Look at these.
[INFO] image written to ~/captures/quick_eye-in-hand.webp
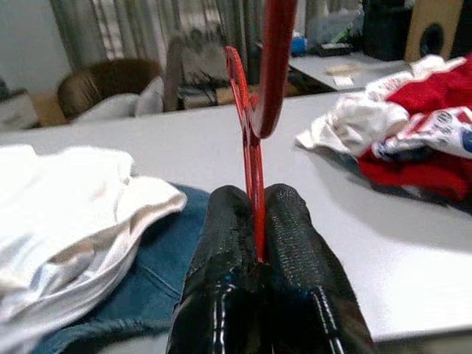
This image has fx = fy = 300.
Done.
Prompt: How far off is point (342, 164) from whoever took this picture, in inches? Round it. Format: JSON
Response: {"value_in": 19}

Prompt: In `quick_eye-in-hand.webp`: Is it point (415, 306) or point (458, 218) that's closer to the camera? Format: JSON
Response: {"value": "point (415, 306)"}

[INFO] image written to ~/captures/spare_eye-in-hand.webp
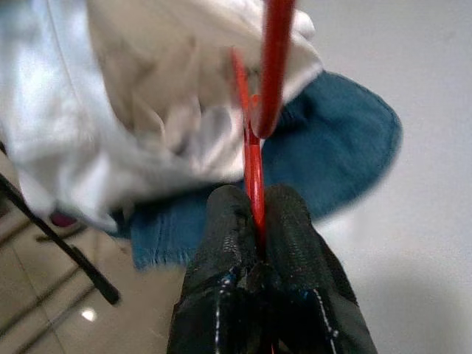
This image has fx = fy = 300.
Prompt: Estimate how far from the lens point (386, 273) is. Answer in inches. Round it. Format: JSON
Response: {"value_in": 7}

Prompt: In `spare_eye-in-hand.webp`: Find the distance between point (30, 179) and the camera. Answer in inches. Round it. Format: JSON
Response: {"value_in": 8}

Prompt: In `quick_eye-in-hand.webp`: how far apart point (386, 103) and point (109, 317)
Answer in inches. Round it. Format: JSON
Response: {"value_in": 16}

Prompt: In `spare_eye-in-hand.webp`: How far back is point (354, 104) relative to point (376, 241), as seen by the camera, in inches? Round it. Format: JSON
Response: {"value_in": 4}

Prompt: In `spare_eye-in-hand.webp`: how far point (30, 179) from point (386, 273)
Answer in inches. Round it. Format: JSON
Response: {"value_in": 9}

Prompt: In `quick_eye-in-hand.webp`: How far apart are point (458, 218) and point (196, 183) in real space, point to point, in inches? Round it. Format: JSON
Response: {"value_in": 14}

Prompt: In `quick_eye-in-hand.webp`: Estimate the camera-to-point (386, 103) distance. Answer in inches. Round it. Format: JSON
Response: {"value_in": 16}

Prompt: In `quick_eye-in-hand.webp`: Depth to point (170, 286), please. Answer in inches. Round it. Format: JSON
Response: {"value_in": 11}

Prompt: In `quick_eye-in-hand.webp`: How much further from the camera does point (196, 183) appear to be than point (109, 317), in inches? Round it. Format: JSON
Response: {"value_in": 8}

